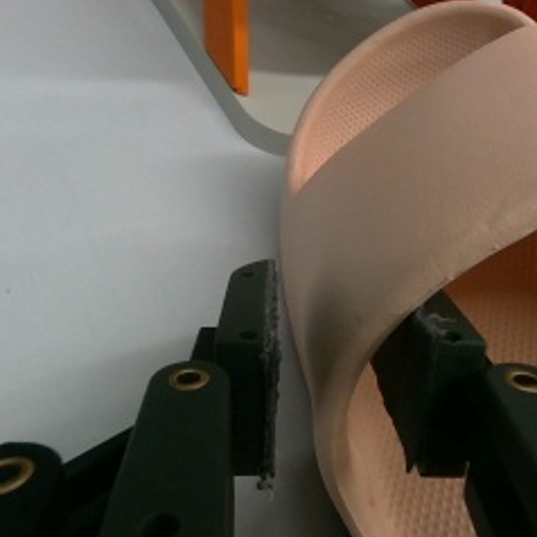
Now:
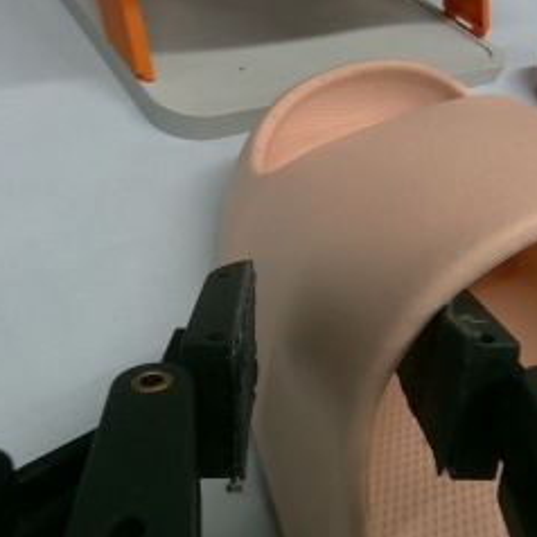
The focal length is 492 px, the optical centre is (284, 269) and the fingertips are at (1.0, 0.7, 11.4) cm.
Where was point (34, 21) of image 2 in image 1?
[134, 23]
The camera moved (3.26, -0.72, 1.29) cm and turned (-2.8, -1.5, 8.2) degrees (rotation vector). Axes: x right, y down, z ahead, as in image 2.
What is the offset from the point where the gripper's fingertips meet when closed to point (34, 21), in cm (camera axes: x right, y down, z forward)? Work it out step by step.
Match in image 1: (134, 23)
Lens distortion: small
Corrected for the turn = (134, 23) rotated by (2.8, 1.5, -8.2) degrees = (109, 18)
Shift in x = 109 − 34 = 75 px
Pixels from centre = 109 − 284 = -175 px
Depth = (focal length × move right − pixels from centre × move ahead) ÷ shift = (492 × 3.26 − (-175) × 1.29) ÷ 75 = (1603.92 − (-225.75)) ÷ 75 = 1829.67 ÷ 75 = 24.4 cm
Right of the camera = (x − centre x) × depth ÷ focal length = (34 − 284) × 24.4 ÷ 492 = -12.4 cm
Down from the camera = (y − centre y) × depth ÷ focal length = (21 − 269) × 24.4 ÷ 492 = -12.3 cm
From the fingertips = (right, down, depth) − fingertips = (-12.4, -12.3, 24.4) − (1.0, 0.7, 11.4) = (-13.4, -13.0, 13.0) cm
Between the fingers? no
